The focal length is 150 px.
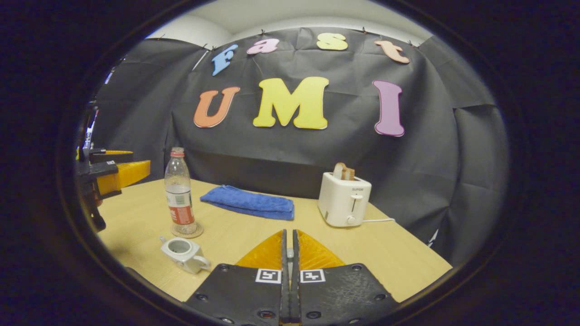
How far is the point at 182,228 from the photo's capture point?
0.240 metres

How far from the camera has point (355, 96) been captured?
1.751ft

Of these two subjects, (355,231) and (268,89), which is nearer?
(355,231)

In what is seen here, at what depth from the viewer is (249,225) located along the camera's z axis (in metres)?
0.380

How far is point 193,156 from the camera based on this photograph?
0.723 metres

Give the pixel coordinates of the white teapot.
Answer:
(184, 253)

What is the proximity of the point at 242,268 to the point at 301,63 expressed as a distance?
898 mm

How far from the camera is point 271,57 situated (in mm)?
656

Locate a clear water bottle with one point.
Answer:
[180,192]

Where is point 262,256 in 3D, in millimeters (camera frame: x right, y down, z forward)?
(-22, 77, 88)

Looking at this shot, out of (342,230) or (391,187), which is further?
(391,187)

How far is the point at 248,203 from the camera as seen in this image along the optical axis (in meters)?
0.473

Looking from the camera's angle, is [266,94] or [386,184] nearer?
[386,184]

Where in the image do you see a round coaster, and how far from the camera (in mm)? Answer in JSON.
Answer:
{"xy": [197, 231], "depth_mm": 277}

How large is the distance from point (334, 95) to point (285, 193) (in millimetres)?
552

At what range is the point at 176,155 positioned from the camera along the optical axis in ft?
0.755

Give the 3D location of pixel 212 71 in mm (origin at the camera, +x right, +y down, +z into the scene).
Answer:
(-593, -807, 754)

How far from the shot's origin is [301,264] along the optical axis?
0.256 ft

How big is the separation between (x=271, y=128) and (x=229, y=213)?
444 mm

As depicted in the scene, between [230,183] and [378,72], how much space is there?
0.997 m
